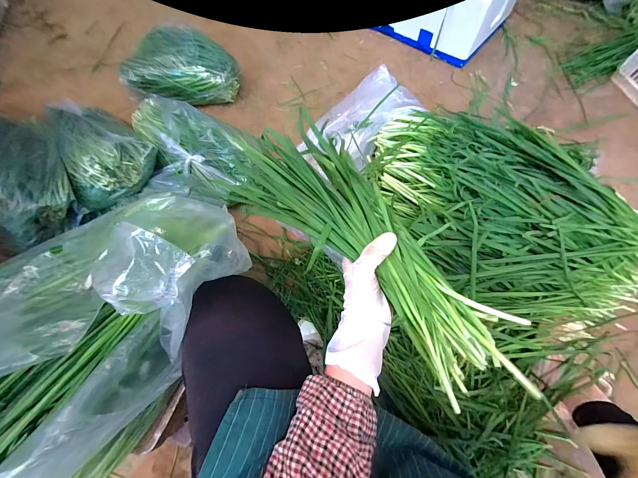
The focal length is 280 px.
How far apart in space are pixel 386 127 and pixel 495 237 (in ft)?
0.953

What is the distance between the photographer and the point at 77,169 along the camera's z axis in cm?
74.3

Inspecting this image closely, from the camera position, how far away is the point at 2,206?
0.696 meters

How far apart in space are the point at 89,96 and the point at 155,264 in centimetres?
150.1

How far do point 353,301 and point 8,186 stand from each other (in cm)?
89.8

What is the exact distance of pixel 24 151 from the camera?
2.433ft

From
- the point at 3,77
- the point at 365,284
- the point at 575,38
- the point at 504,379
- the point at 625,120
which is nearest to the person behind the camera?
the point at 365,284

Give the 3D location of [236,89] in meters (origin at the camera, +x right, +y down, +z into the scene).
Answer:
(-0.306, -0.554, 1.031)

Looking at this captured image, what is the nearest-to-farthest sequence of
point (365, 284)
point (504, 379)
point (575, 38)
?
point (365, 284)
point (504, 379)
point (575, 38)

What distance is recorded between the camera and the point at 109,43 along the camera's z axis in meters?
1.435

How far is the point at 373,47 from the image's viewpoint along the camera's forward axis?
1102mm

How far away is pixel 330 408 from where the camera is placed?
27.1 centimetres

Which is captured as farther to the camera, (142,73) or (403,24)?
(403,24)

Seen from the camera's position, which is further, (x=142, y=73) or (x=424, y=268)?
(x=142, y=73)

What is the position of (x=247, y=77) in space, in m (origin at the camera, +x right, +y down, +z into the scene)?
(-0.282, -0.640, 1.103)

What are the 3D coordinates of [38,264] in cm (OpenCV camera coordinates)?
(-41.2, 3.8, 41.1)

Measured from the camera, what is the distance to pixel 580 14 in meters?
1.148

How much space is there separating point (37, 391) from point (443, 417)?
0.631 metres

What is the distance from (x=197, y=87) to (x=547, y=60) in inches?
50.96

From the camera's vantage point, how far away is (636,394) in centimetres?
63.0

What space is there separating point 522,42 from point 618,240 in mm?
994

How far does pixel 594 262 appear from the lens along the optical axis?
20.58 inches

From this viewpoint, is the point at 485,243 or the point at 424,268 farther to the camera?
the point at 485,243
